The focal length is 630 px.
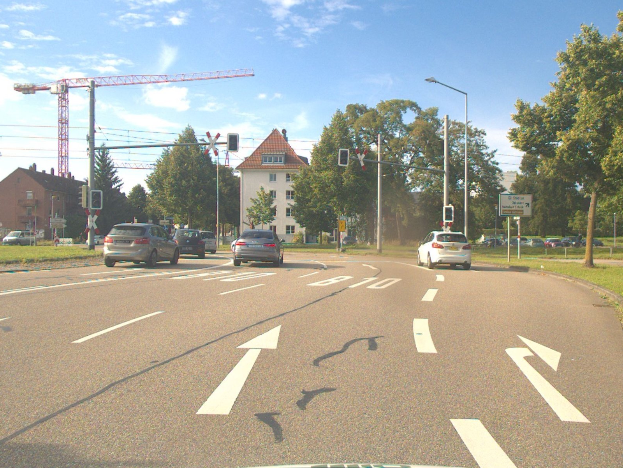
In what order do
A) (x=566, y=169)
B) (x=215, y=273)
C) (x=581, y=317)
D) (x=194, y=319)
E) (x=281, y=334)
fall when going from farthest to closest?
(x=566, y=169)
(x=215, y=273)
(x=581, y=317)
(x=194, y=319)
(x=281, y=334)

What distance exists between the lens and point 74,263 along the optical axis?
24834 mm

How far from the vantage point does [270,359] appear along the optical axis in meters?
7.57

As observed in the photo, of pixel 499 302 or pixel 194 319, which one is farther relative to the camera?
pixel 499 302

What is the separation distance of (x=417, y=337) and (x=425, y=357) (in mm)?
1416

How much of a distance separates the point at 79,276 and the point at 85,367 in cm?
1310

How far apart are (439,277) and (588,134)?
9276 millimetres

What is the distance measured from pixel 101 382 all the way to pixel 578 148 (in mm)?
23215

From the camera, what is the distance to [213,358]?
7.50 metres

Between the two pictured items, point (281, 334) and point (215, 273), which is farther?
point (215, 273)

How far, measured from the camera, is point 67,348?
8.00 metres

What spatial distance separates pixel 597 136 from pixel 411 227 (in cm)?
4667

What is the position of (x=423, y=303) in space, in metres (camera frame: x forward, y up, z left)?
(13.29, -1.41, -2.37)

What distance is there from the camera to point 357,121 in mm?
57186

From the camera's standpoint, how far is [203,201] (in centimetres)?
6367

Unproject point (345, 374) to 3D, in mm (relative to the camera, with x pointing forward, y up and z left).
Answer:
(6739, -1432, -364)

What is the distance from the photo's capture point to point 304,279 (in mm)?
19091

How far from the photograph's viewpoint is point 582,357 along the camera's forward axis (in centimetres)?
798

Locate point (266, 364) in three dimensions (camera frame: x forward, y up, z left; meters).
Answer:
(7.12, -1.39, 0.51)

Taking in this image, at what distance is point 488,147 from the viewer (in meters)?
67.7

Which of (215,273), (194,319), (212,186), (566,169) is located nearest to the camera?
(194,319)

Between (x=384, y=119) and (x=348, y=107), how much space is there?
4.68 meters

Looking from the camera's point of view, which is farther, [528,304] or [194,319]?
[528,304]
